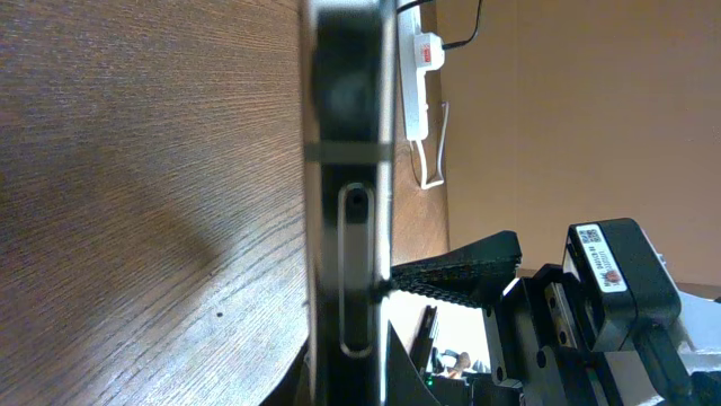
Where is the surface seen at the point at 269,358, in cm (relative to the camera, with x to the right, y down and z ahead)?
(-5.9, 9.9, 23.5)

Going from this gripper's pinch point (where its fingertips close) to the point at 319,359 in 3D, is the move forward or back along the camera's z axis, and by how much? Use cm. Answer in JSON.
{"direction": "back", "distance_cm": 3.6}

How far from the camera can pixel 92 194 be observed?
13.4 centimetres

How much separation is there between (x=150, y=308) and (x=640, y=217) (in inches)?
37.19

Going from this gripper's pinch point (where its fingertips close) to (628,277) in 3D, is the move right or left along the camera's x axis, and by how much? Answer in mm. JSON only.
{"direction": "right", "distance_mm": 98}

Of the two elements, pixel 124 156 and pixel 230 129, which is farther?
pixel 230 129

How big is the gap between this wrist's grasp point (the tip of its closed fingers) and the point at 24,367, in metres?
0.11

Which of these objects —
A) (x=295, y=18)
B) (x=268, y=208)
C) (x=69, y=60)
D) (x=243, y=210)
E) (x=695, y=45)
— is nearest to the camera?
(x=69, y=60)

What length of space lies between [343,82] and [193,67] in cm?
16.0

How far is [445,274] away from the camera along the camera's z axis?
0.22 meters

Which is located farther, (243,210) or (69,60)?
(243,210)

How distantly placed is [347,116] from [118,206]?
0.433 ft

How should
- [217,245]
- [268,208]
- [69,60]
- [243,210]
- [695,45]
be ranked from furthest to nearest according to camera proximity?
[695,45] > [268,208] > [243,210] > [217,245] > [69,60]

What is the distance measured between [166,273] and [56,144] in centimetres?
6.7

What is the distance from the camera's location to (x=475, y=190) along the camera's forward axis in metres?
0.91

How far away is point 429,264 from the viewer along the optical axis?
8.58 inches

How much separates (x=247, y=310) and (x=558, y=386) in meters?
0.17

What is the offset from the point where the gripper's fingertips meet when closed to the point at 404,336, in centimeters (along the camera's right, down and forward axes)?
(6.7, 16.6, 45.7)

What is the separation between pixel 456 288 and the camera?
235 millimetres

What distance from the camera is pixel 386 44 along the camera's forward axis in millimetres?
51

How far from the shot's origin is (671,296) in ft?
0.41

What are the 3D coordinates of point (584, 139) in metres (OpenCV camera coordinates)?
(0.482, -0.141, 0.786)

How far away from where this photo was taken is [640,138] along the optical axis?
748 millimetres

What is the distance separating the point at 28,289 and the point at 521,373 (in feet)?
0.76

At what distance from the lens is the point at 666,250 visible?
78.7 centimetres

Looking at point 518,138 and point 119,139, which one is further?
point 518,138

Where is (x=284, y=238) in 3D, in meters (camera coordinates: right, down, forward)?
(-0.053, 0.024, 0.253)
